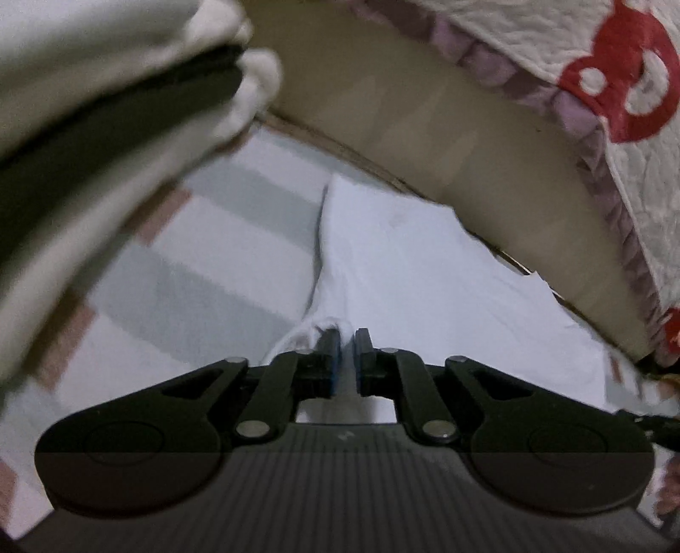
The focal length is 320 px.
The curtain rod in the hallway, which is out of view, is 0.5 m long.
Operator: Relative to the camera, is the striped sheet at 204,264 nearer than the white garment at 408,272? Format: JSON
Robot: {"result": true}
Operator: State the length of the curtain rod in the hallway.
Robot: 0.5 m
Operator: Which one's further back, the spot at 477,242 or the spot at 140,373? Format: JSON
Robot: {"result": "spot at 477,242"}
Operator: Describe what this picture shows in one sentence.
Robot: A black gripper is over a white cloth lying on a striped fabric surface, with a stack of folded fabrics on the left and a quilted cover with a ruffled edge at the upper right.
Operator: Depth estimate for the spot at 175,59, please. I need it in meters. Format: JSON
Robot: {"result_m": 0.165}
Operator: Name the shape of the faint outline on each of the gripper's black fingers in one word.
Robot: Oval
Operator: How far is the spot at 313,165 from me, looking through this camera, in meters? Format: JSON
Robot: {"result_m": 0.358}
